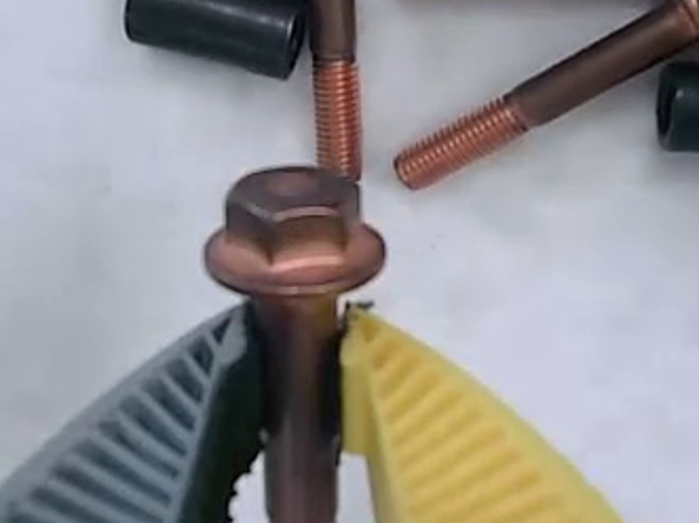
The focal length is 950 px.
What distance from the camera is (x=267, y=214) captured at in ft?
0.38

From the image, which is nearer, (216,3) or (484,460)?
(484,460)

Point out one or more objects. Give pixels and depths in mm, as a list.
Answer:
- copper bolt (292, 239): 117 mm

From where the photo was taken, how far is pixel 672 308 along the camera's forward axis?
0.21 meters

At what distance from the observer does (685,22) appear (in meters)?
0.19

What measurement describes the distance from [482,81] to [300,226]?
10.1cm

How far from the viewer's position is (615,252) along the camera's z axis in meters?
0.21

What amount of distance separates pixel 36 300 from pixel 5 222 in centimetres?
2.1

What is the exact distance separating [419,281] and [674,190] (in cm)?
6.0

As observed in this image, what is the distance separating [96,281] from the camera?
0.23 meters

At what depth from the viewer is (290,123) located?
21.6 cm

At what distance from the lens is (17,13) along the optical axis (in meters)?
0.22

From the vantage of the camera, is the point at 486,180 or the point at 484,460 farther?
the point at 486,180

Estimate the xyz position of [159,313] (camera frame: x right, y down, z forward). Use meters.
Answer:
(-0.047, 0.013, 0.235)

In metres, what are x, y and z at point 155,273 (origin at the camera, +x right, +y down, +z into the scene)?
(-0.047, 0.003, 0.232)

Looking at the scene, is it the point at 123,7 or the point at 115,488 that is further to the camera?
the point at 123,7

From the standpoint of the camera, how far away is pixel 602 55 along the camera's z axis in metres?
0.19

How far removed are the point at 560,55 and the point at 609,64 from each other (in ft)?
0.04
